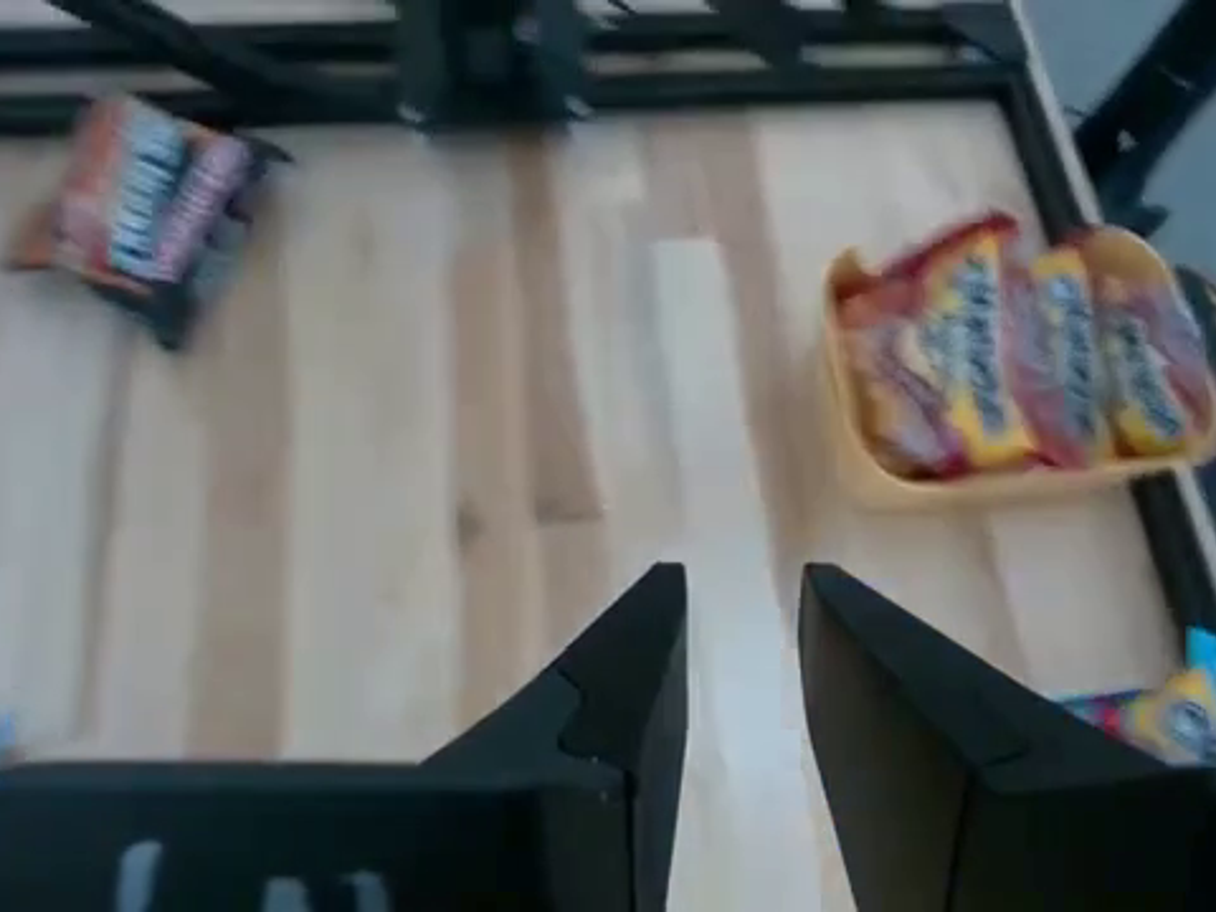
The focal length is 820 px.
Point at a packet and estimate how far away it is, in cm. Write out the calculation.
Location: (138, 229)
Edges: (100, 295), (190, 121)
Span in pixels = √((190 - 100)² + (295 - 121)²) = 196 px
Real span ≈ 11.3 cm
Distance from the camera = focal length × real span / span in pixels = 820 × 11.3 / 196 = 47.3 cm
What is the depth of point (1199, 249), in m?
1.653
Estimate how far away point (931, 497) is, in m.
0.447
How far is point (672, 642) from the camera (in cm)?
8.3
